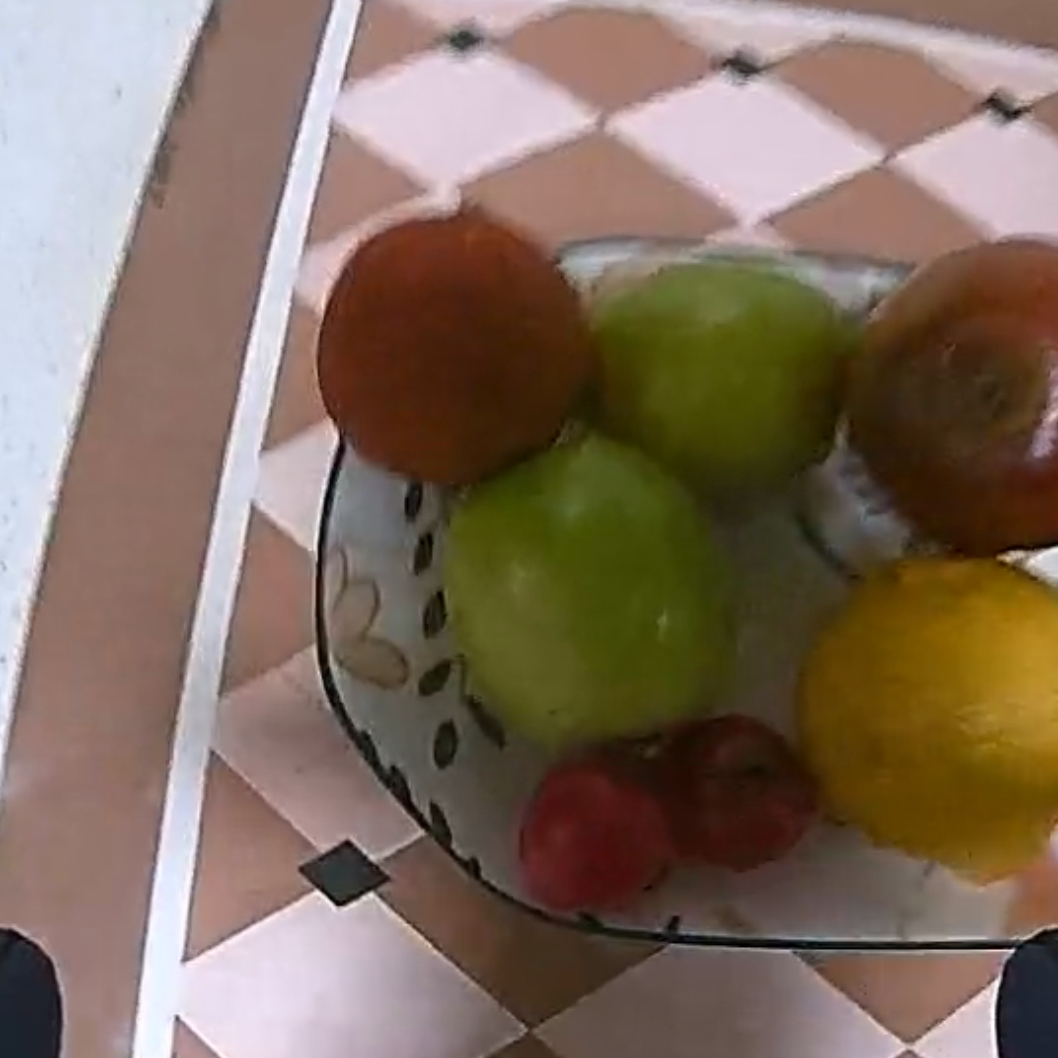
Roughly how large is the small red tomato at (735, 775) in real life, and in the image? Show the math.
Real span ≈ 3.0 cm
Opposite edges: (720, 715), (758, 867)
Span in the image = √((758 − 720)² + (867 − 715)²) = 157 px
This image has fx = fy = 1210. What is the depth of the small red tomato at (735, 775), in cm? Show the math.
Distance = focal length × real span ÷ span in the image = 1210 × 3.0 ÷ 157 = 23.1 cm
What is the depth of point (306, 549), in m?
0.28
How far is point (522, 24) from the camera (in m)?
0.34
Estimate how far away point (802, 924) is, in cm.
22.6
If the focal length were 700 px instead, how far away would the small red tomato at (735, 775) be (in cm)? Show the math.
Distance = focal length × real span ÷ span in the image = 700 × 3.0 ÷ 157 = 13.4 cm
